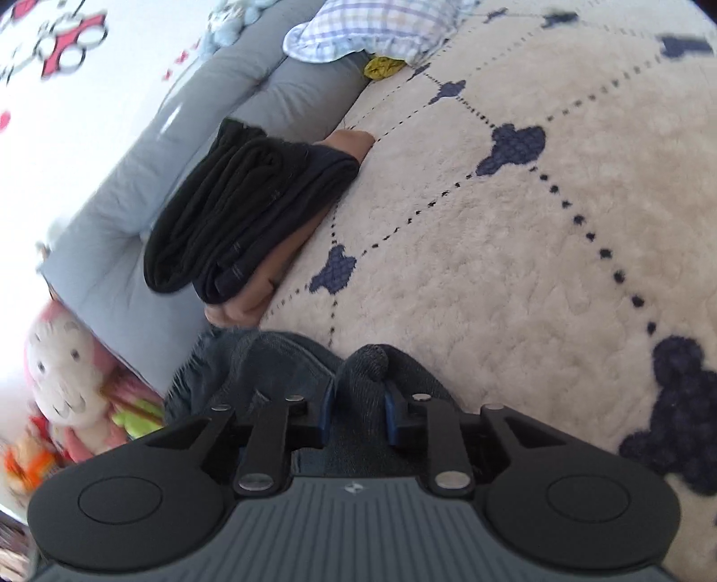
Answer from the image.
I want the one farther from the camera, the surface at 567,354 or the surface at 441,455. -> the surface at 567,354
Find the distance between the surface at 448,72 and the camera. -> approx. 40.8 centimeters
Which one is less deep in the scene, the surface at 425,510 or the surface at 324,106? -> the surface at 425,510
Not the pixel distance, the real one: how far is the surface at 567,354 from the surface at 448,72? -> approx. 47.8 centimeters
am i right that the surface at 477,384 is further from camera than the surface at 530,400 -> yes
